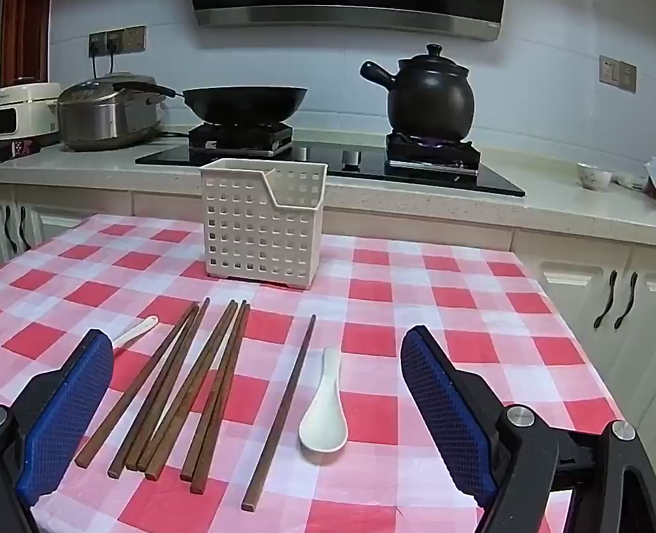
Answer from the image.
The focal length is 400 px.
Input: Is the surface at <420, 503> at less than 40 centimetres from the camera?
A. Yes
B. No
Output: A. Yes
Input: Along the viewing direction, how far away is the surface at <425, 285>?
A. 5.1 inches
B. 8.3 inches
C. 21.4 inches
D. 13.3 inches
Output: C. 21.4 inches
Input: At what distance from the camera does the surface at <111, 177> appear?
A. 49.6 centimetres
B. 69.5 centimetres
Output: B. 69.5 centimetres
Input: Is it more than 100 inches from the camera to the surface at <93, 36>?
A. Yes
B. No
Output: B. No
